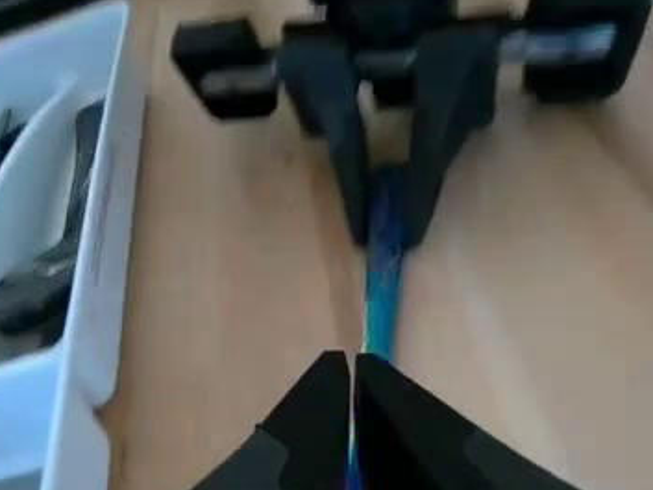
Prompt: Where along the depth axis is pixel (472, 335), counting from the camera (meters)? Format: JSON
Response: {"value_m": 0.199}

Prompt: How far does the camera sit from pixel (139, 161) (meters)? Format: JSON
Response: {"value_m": 0.326}

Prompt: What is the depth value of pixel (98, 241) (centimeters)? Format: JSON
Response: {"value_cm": 22.9}

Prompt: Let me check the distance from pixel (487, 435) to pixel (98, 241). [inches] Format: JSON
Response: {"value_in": 7.5}

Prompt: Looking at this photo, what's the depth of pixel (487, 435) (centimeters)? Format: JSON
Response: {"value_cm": 7.4}

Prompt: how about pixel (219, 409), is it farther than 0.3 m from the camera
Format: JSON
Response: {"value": false}

